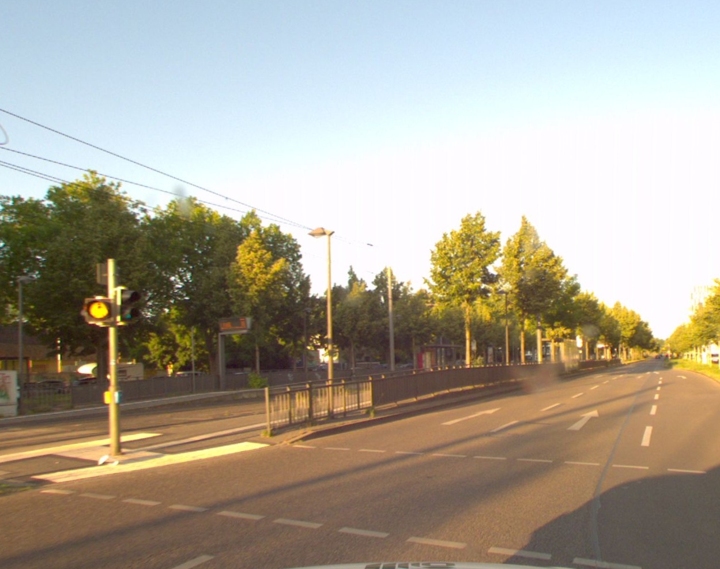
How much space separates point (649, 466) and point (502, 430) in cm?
437

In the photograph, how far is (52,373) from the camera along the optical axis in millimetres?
56988

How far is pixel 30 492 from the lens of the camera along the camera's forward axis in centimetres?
701

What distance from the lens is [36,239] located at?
38.8 metres

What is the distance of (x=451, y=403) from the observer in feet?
58.4

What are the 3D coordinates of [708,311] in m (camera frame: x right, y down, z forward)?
(28.91, 2.15, 44.19)

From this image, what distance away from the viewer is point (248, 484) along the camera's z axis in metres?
7.04

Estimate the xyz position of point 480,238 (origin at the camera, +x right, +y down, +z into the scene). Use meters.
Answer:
(5.20, -1.87, 23.81)

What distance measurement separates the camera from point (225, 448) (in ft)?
32.8

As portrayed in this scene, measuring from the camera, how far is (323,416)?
41.2ft

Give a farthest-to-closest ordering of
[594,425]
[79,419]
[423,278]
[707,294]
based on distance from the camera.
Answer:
[707,294] → [423,278] → [79,419] → [594,425]

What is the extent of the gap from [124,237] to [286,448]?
99.0 ft

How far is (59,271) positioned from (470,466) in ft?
113

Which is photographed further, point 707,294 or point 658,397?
point 707,294

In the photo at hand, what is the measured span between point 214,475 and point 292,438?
10.8 ft

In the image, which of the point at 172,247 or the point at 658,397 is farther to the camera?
the point at 172,247

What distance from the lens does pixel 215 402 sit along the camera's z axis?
22.7 m

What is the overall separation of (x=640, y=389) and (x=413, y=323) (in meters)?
22.9

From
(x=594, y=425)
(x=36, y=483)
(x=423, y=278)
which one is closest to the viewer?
(x=36, y=483)

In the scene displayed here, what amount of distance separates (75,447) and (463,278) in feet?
53.1

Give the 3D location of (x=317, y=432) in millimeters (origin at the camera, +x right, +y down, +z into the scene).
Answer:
(-838, 2971, 11210)

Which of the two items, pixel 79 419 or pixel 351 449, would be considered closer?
pixel 351 449

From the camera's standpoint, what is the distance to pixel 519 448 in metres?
9.11
